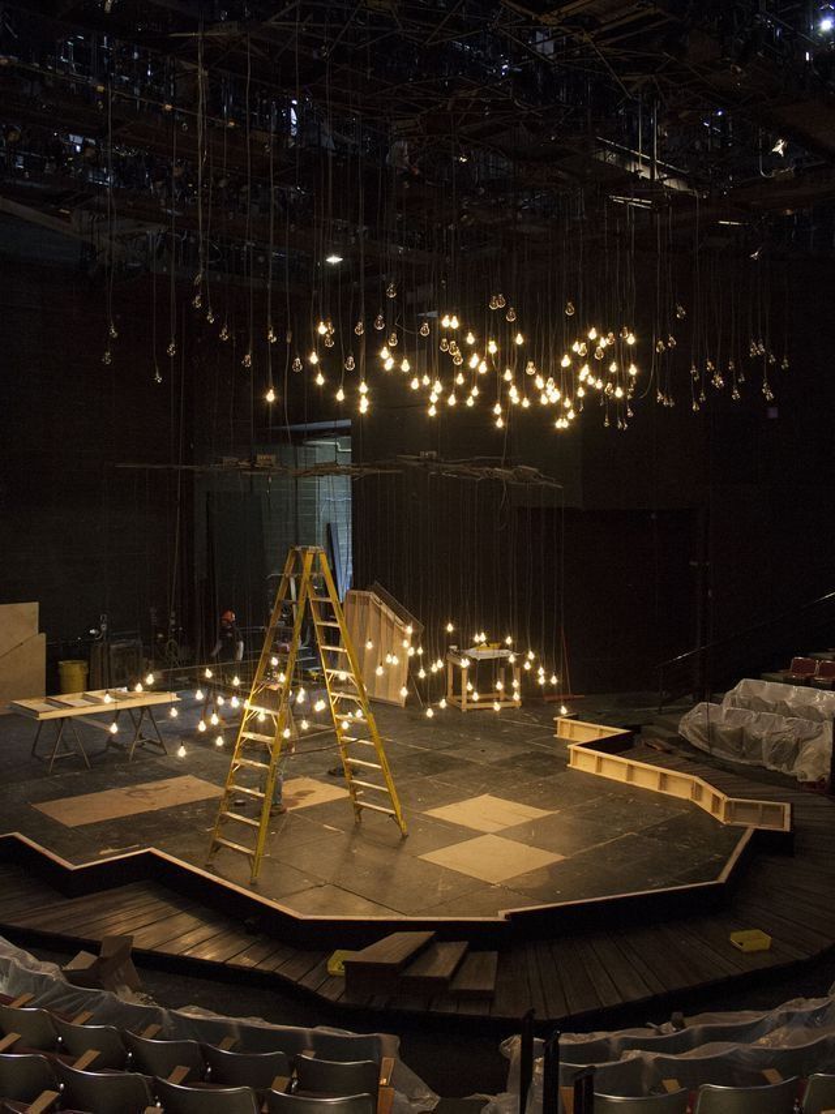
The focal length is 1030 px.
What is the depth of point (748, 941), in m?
7.47
